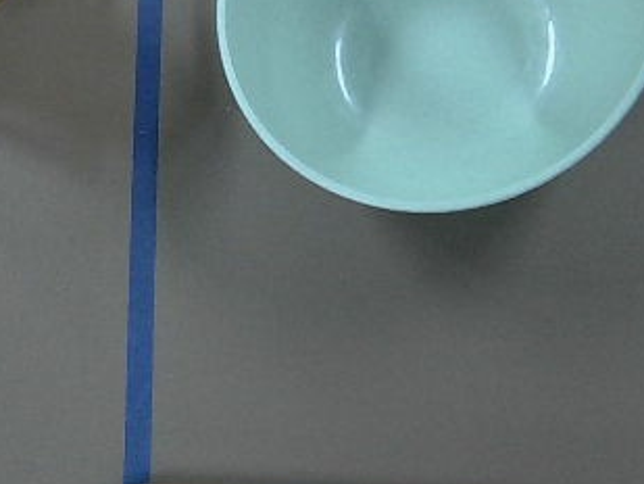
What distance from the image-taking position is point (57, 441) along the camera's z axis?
35.1cm

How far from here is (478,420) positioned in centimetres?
32.0

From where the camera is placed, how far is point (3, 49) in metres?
0.386

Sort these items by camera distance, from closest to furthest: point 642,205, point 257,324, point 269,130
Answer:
point 269,130, point 642,205, point 257,324

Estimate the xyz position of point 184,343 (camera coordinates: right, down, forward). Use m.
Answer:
(-0.049, 0.036, 0.347)

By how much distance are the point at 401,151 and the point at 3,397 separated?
0.173m

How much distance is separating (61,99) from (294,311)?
12.8cm

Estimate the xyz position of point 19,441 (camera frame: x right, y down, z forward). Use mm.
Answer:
(-111, 73, 354)

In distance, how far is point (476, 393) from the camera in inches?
12.67

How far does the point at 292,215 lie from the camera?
0.347 metres

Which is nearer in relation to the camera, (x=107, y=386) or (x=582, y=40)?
(x=582, y=40)

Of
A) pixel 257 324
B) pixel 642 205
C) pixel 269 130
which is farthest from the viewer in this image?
pixel 257 324

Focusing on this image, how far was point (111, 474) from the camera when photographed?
0.345 m

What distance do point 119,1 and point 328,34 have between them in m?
0.093

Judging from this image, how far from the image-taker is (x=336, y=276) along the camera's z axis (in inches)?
13.35

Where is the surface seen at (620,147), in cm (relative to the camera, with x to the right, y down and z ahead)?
(9.9, -3.2, 32.6)

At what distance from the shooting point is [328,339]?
33.6cm

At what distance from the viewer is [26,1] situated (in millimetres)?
387

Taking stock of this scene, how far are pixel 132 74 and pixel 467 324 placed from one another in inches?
6.28

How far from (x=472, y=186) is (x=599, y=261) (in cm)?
5.7

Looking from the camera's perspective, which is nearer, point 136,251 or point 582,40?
point 582,40

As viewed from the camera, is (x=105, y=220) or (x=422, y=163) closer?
(x=422, y=163)

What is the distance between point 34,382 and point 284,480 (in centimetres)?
10.1
